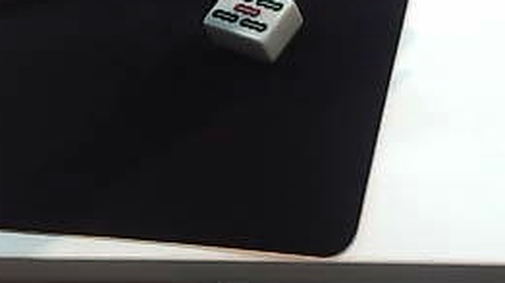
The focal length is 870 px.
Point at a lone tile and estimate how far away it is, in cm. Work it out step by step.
Position in the image: (253, 22)
Endpoints: (212, 5), (293, 36)
Size in the image = √((293 - 212)² + (36 - 5)²) = 87 px
True size ≈ 5.0 cm
Distance = focal length · true size / size in the image = 870 · 5.0 / 87 = 50.0 cm
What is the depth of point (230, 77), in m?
0.479
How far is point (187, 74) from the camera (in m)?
0.491
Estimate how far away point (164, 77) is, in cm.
49.4
